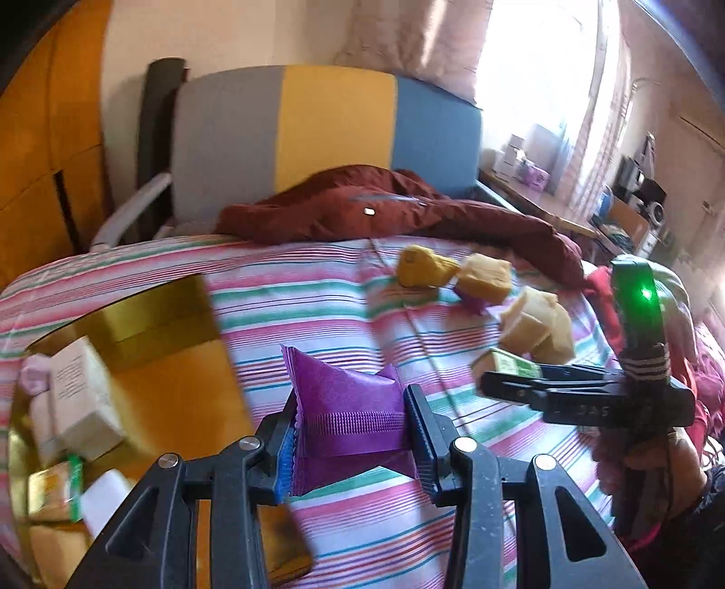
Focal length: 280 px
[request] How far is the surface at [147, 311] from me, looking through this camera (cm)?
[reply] 23.8
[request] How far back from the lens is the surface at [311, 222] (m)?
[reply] 0.369
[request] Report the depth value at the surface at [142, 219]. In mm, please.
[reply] 770
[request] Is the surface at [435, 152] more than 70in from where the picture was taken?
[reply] No.
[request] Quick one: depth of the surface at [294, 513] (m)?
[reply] 0.159
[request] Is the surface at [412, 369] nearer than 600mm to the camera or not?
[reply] Yes.
